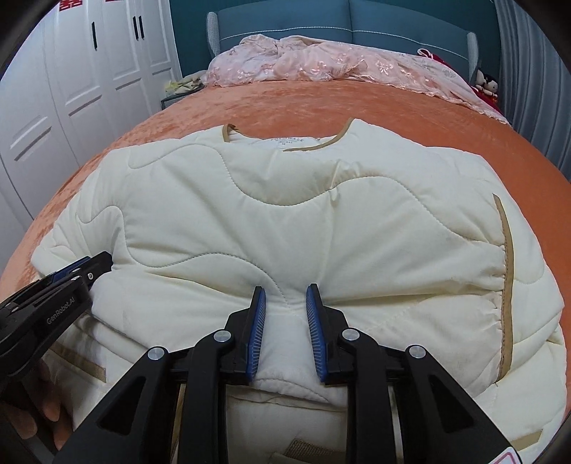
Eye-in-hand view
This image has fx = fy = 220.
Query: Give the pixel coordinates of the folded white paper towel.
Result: I'd need a view that shows the folded white paper towel, and this one doesn't.
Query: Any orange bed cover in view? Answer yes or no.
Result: Yes
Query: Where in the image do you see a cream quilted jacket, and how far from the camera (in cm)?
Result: (x=286, y=221), 12.3 cm
